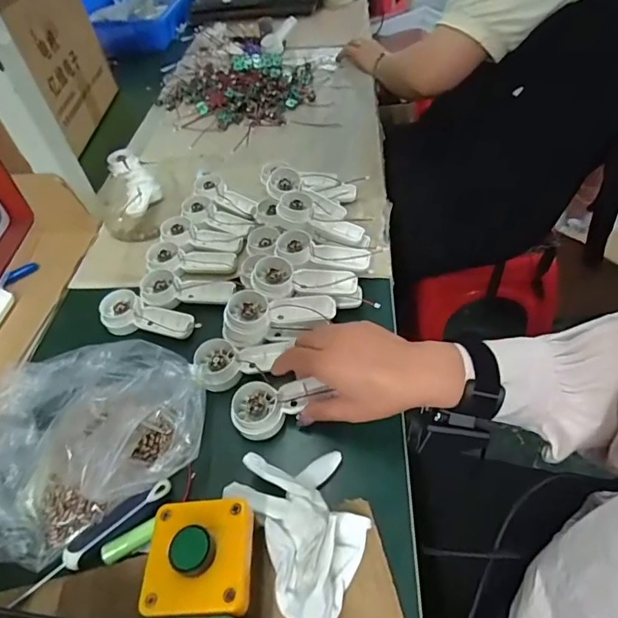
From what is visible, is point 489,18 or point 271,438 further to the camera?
point 489,18

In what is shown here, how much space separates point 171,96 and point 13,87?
0.443m

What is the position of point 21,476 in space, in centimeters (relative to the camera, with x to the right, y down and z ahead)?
(-25.1, 14.5, 41.2)

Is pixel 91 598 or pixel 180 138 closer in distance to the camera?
pixel 91 598

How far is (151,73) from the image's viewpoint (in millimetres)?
1119

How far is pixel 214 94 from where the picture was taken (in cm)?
85.9

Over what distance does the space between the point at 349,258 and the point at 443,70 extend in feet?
1.427

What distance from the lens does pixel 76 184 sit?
594mm

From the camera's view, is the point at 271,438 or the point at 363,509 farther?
the point at 271,438

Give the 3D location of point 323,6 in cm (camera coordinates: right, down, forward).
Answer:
(4.1, -82.2, 120.9)

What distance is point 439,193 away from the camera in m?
0.856

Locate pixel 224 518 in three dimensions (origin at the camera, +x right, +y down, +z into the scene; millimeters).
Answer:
(-60, 147, 337)

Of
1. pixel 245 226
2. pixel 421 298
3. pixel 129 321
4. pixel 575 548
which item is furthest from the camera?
pixel 421 298

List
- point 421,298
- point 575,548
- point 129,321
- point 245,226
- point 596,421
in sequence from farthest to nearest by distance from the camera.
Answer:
point 421,298 → point 245,226 → point 129,321 → point 596,421 → point 575,548

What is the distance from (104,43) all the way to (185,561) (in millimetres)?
1198

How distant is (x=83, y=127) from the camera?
835 millimetres

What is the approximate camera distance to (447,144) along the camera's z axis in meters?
0.790

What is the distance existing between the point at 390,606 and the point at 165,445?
220 mm

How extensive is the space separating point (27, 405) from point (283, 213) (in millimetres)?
328

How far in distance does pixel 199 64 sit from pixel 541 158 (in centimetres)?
71.3

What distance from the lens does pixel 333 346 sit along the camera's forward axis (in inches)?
15.50

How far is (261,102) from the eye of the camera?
82.5 cm

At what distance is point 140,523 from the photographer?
38.1 centimetres
